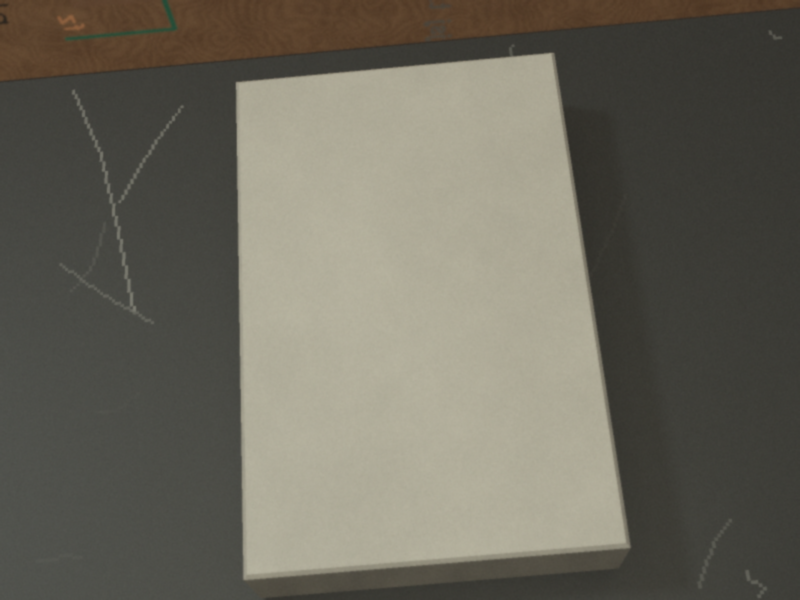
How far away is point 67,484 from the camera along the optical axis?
25.0 cm

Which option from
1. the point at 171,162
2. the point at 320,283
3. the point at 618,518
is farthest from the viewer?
the point at 171,162

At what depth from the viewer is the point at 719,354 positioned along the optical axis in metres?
0.25

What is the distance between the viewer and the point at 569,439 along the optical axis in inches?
8.88

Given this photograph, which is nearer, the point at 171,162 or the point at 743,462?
the point at 743,462

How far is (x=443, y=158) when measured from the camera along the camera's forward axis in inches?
9.97

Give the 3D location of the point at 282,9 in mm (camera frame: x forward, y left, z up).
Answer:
(654, 67, 165)

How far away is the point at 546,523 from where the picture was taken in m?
0.22

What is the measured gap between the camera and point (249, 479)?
22.6cm

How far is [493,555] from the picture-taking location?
21.7 centimetres

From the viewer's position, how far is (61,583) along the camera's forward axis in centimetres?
24.1

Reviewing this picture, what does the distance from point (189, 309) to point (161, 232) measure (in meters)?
0.02

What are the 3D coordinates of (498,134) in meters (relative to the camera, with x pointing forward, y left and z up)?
(0.255, -0.022, 0.037)

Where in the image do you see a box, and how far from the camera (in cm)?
(417, 333), 23.6 cm

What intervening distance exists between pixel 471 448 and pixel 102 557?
0.08m

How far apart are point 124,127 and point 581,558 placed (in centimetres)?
15.3

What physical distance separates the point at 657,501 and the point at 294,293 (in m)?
0.09

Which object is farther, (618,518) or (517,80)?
(517,80)
